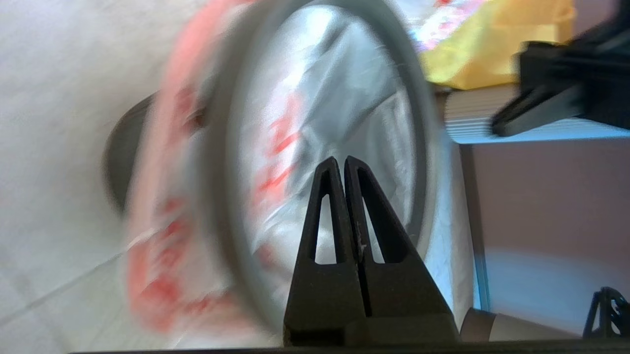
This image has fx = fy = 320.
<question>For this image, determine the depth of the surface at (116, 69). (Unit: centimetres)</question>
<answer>35.9 cm</answer>
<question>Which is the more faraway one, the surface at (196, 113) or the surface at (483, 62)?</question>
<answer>the surface at (483, 62)</answer>
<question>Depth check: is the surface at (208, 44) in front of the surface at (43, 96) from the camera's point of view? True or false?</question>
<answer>true</answer>
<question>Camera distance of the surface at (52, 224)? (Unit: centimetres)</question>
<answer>32.2 cm</answer>
